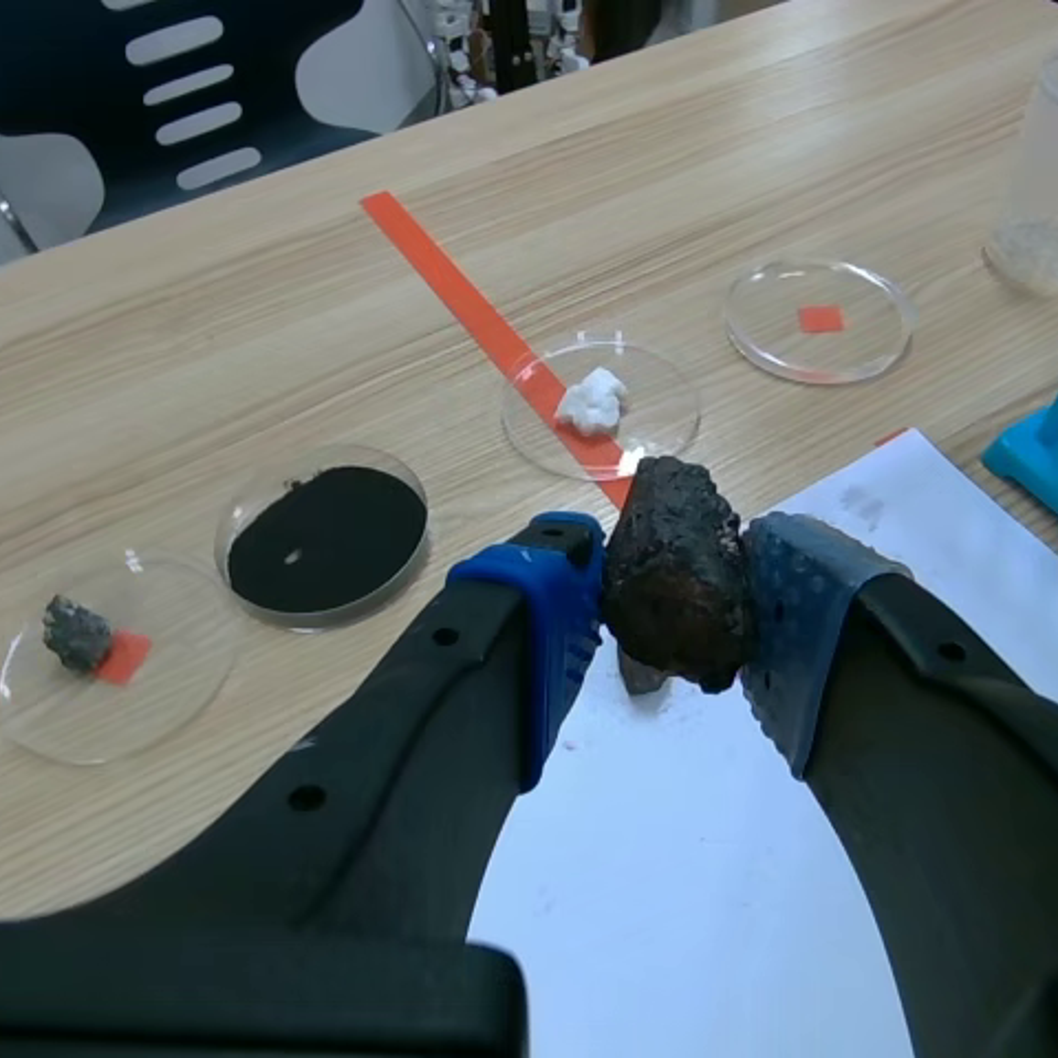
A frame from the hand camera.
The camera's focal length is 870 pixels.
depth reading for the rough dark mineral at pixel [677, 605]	13.1 cm.
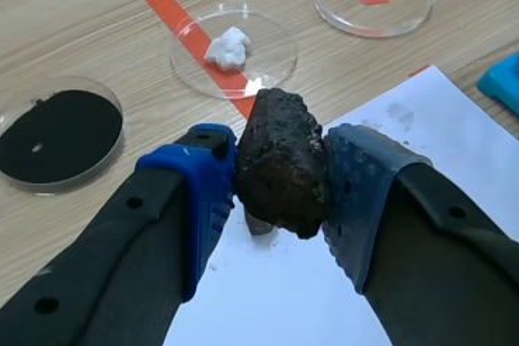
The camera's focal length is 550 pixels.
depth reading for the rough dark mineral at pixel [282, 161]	13.6 cm.
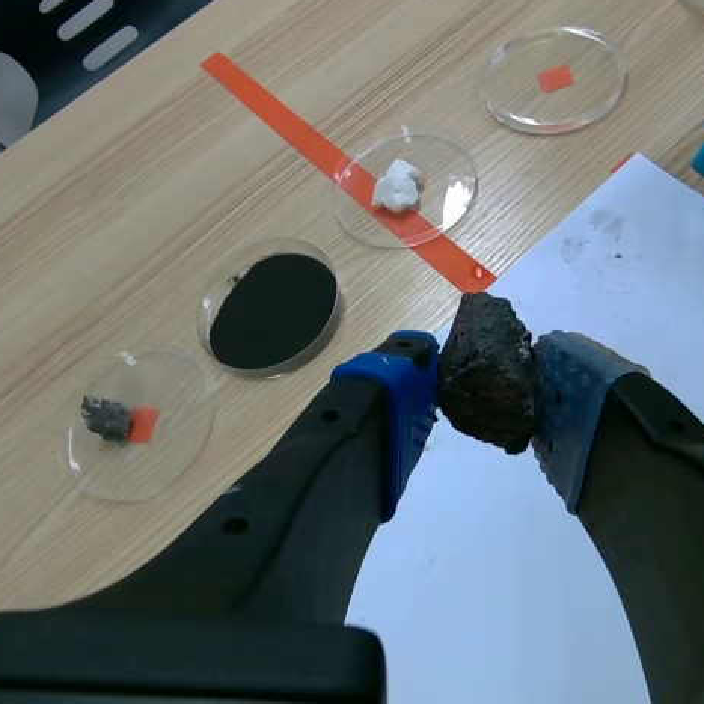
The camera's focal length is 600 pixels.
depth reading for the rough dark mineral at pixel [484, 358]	13.1 cm.
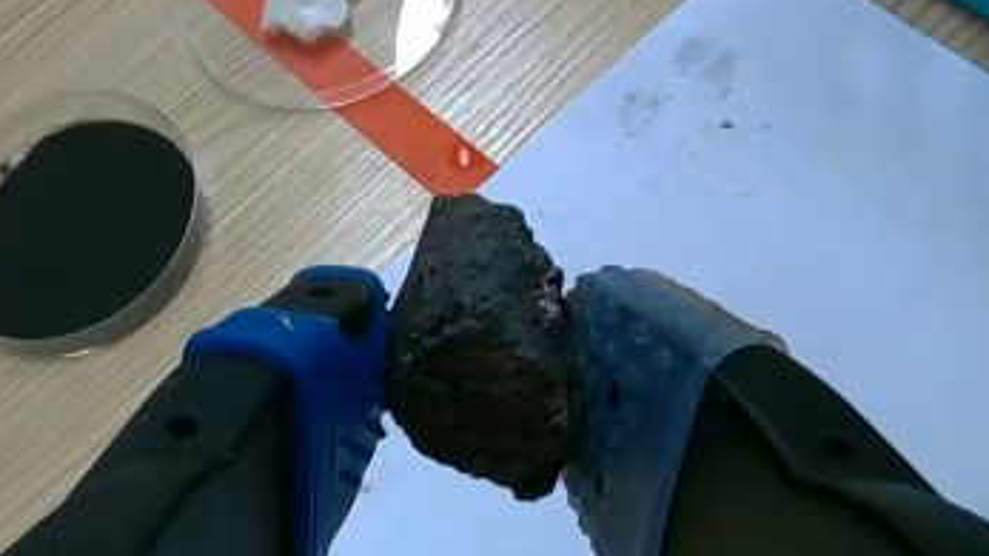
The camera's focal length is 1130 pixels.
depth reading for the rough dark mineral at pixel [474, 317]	13.2 cm.
